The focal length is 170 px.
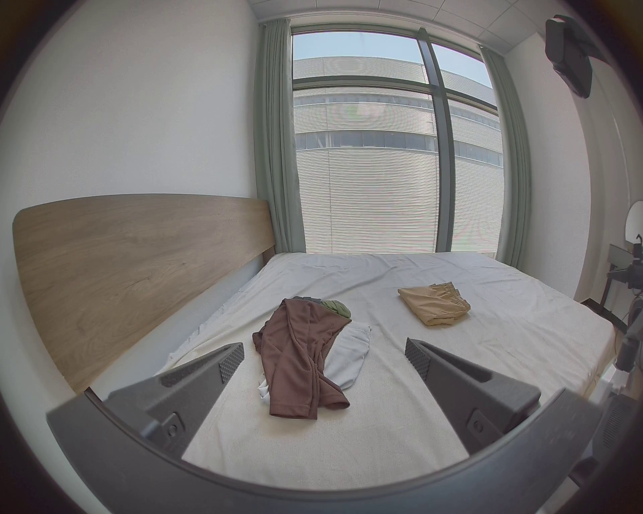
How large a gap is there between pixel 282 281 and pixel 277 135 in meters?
1.16

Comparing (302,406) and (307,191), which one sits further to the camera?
(307,191)

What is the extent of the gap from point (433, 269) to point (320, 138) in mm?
1411

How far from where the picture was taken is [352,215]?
1506mm

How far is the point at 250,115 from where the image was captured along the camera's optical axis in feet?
3.67

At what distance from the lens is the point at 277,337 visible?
1.488 feet

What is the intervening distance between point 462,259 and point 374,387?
134.9cm

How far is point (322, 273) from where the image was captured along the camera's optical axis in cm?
103.2

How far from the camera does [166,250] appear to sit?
44.8 centimetres

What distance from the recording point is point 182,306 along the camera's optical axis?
0.49 metres

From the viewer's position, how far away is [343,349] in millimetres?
424

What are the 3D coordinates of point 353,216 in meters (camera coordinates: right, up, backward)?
(0.280, 0.370, -1.507)

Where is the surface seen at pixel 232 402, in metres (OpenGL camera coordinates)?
(-0.199, -0.323, -0.289)

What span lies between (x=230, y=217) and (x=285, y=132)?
34.84 inches

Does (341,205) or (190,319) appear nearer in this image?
(190,319)

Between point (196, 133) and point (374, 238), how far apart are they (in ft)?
4.87

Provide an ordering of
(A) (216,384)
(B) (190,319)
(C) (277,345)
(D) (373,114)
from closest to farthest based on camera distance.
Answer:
(A) (216,384)
(C) (277,345)
(B) (190,319)
(D) (373,114)

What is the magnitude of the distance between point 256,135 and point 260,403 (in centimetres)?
168.4

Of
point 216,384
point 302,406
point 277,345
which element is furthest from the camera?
point 277,345

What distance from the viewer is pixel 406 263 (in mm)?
1176

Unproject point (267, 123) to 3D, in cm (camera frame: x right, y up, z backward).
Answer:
(-44.4, 111.0, -117.9)

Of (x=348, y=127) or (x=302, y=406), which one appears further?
(x=348, y=127)

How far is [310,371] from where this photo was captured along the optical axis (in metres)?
0.34
